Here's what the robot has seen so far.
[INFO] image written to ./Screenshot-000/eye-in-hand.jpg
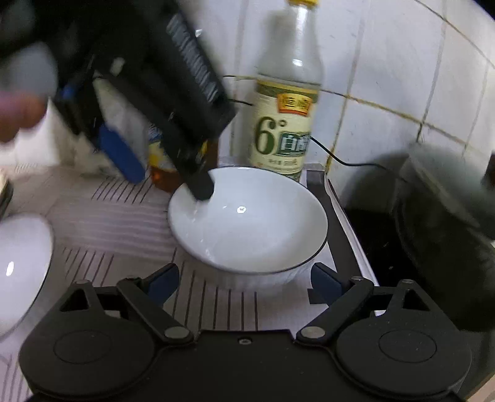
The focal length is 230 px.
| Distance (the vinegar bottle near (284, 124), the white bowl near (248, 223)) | 102 millimetres |
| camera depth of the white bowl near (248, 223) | 205 millimetres |
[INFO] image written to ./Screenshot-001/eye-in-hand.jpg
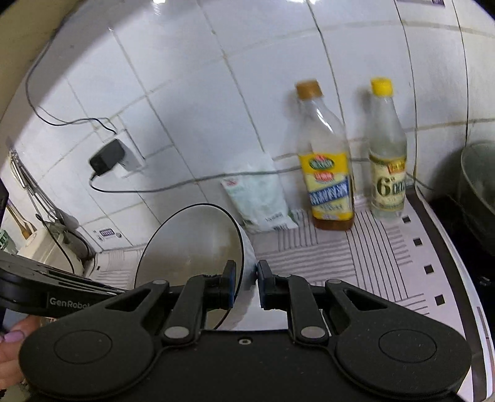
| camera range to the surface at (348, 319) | 61 millimetres |
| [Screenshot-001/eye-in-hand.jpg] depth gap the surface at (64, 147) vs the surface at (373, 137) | 104 millimetres |
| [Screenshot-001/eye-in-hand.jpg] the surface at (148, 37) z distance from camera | 262 millimetres |
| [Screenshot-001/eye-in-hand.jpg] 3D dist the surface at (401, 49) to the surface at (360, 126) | 173 millimetres |
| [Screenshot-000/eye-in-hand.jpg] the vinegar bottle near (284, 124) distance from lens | 210 millimetres |
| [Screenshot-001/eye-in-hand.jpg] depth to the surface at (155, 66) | 299 millimetres |
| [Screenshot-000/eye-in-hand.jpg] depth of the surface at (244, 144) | 311 millimetres |
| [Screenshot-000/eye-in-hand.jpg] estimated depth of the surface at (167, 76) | 79 millimetres |
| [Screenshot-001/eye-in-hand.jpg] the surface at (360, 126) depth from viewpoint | 346 millimetres |
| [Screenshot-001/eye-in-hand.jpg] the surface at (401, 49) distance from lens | 239 millimetres |
